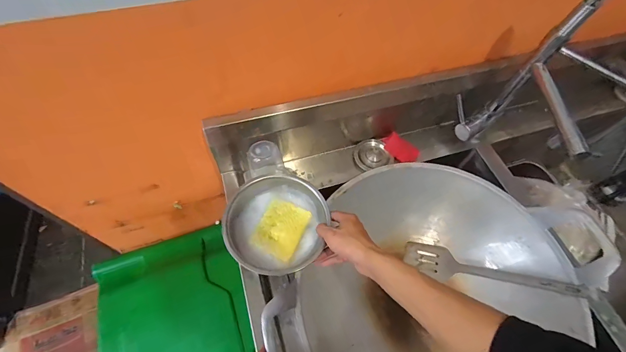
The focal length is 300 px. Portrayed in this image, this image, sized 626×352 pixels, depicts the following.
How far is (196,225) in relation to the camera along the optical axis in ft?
2.904

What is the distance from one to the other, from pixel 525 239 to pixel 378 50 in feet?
1.775

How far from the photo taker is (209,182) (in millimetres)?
846

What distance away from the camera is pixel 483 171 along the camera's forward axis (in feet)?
2.315

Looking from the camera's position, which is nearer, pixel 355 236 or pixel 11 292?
pixel 355 236

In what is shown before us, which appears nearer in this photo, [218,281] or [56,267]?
[218,281]

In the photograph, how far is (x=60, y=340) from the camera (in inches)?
47.57

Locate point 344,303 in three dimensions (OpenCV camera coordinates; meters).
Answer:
(0.064, 0.260, 0.620)

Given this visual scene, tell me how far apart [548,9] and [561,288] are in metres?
0.509

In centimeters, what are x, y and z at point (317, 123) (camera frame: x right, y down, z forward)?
(1.2, -12.4, 70.6)

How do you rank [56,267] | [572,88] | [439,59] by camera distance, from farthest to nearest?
1. [56,267]
2. [572,88]
3. [439,59]

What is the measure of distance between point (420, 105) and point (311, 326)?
0.485 m

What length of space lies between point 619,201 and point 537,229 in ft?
0.494

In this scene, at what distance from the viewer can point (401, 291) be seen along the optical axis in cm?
39.8

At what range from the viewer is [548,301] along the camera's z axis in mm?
569

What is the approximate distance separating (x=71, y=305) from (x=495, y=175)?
5.250 feet

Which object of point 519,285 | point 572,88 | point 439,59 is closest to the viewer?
point 519,285

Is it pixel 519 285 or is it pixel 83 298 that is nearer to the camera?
pixel 519 285

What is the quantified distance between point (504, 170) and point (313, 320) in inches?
21.17

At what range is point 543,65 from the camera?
1.749 ft

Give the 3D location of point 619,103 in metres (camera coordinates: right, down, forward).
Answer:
(0.827, -0.195, 0.815)

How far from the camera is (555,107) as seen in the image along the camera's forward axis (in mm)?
489

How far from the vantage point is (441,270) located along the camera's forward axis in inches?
27.09
